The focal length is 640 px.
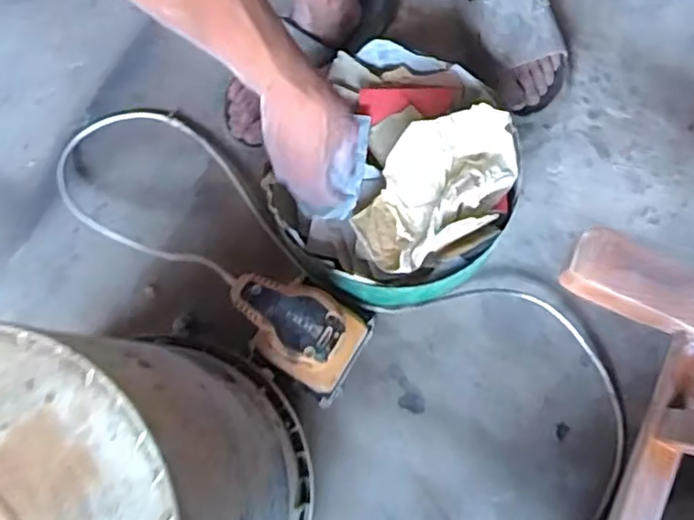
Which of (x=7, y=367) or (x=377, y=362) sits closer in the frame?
(x=7, y=367)

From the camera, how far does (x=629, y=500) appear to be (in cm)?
47.3

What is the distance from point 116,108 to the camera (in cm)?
79.6

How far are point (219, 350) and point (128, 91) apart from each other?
361 mm

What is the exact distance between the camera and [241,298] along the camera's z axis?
0.609 metres

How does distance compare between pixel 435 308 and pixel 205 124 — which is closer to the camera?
pixel 435 308

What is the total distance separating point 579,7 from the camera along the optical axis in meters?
0.798

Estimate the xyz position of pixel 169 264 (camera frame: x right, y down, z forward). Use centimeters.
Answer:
(-20.4, 0.4, 73.8)

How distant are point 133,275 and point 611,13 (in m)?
0.677

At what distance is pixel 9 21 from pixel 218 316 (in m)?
0.498

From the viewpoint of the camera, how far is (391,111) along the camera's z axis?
678 mm

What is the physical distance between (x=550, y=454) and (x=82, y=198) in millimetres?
600

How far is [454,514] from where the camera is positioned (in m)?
0.660

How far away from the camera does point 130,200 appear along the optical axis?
769 millimetres

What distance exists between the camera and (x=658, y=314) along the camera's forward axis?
0.488 m

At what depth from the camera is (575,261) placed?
499 millimetres

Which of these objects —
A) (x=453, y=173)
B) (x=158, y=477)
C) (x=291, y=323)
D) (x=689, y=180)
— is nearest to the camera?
(x=158, y=477)

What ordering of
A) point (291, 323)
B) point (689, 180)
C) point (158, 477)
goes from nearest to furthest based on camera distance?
point (158, 477) < point (291, 323) < point (689, 180)

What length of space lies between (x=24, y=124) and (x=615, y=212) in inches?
28.59

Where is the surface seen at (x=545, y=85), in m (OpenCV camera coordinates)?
(0.237, -0.209, 0.749)

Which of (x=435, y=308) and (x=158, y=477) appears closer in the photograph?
(x=158, y=477)

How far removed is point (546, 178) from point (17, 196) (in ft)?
2.078

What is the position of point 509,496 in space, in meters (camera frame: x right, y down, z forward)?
(0.165, 0.239, 0.659)
